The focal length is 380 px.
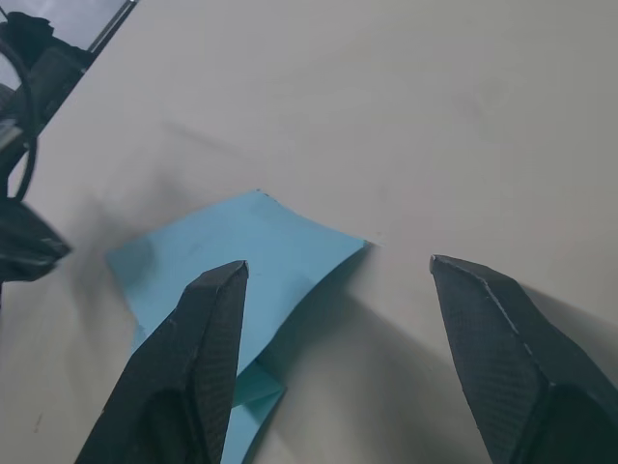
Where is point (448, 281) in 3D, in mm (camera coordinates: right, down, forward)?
(35, 13, 94)

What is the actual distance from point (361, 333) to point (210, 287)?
0.227ft

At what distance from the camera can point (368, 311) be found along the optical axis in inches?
5.23

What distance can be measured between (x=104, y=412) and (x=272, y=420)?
0.088 m

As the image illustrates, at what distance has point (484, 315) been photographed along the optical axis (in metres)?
0.074

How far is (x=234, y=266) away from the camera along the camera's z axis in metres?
0.094

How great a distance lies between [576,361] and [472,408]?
2.5cm

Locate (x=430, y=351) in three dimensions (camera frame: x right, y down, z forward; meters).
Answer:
(0.037, 0.037, 0.116)

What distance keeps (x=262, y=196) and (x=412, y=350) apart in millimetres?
111

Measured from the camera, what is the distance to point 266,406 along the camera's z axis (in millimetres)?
131

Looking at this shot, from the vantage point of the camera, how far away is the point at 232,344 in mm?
82

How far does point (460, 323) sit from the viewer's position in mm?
86

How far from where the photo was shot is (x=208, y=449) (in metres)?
0.066

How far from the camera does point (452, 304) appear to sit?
0.091 metres

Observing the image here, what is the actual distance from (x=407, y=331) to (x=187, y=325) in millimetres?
78

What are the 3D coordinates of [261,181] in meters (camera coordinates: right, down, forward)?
(-0.026, -0.026, 0.207)

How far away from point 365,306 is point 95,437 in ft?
0.312

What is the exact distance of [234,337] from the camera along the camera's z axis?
3.30 inches
